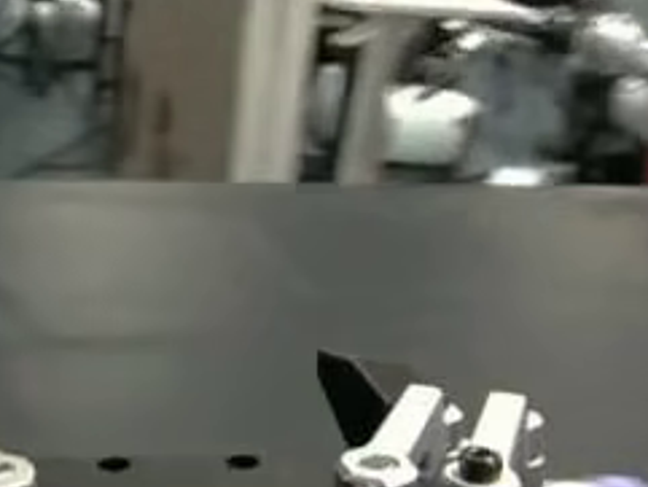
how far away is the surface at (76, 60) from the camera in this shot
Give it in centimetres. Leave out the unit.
357
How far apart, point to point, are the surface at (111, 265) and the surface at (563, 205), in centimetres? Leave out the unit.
38
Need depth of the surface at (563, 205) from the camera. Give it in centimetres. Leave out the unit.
73
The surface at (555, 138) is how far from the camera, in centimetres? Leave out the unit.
374
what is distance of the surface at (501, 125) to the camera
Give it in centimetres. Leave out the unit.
379
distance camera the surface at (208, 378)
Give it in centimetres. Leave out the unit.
43
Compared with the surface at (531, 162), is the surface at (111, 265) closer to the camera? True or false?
True
